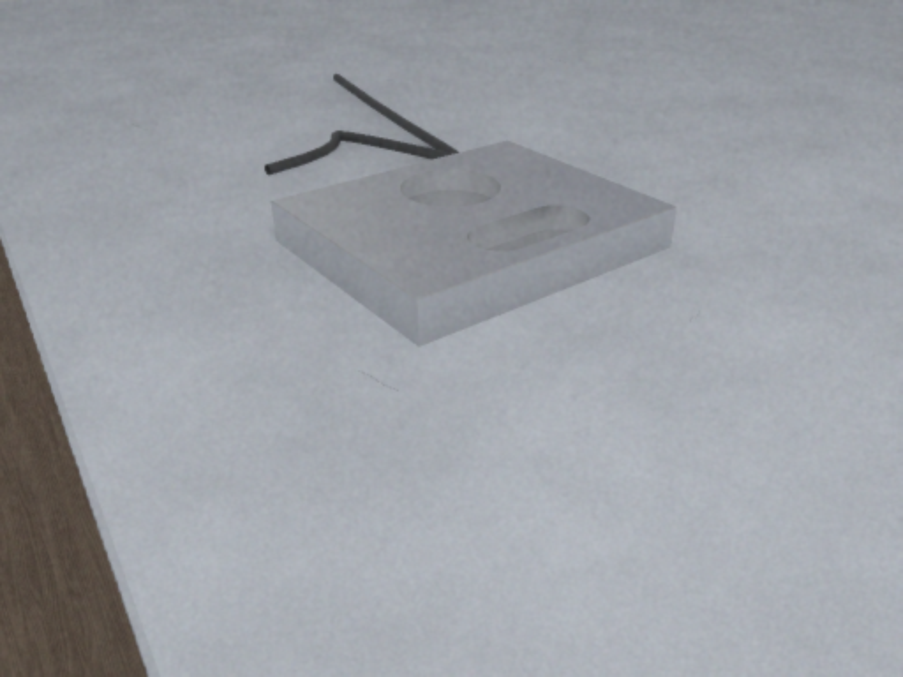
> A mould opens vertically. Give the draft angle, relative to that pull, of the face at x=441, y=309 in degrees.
around 0 deg
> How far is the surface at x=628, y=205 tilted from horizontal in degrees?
around 0 deg
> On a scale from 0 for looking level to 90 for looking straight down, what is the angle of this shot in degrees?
around 32 deg
